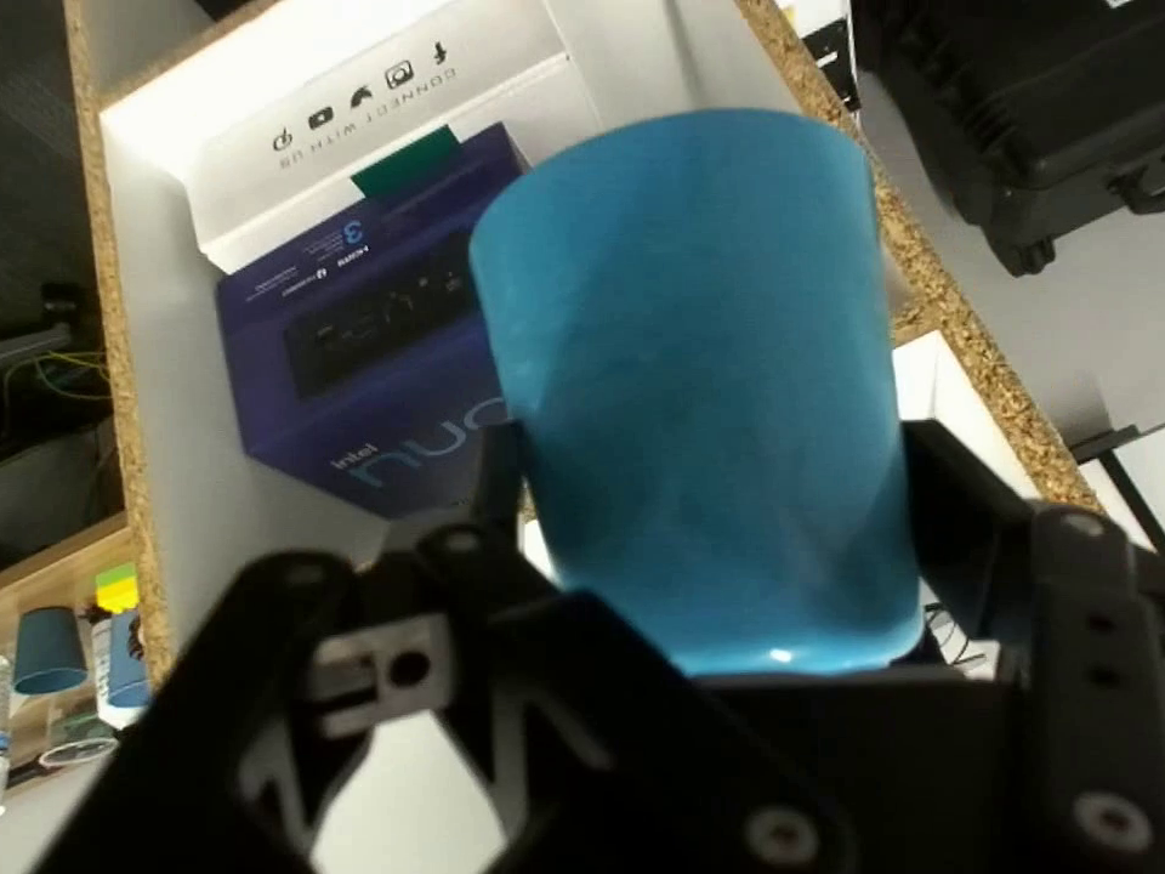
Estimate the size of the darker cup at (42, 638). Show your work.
Real size ≈ 9.8 cm
Opposite edges: (38, 608), (52, 693)
Size in pixels = √((52 − 38)² + (693 − 608)²) = 86 px
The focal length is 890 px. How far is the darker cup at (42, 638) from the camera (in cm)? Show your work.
Distance from the camera = focal length × real size ÷ size in pixels = 890 × 9.8 ÷ 86 = 101.4 cm
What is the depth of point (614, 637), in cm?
9.0
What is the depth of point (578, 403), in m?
0.142
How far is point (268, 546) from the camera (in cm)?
40.8
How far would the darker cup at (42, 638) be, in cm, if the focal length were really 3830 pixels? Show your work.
Distance from the camera = focal length × real size ÷ size in pixels = 3830 × 9.8 ÷ 86 = 436.4 cm
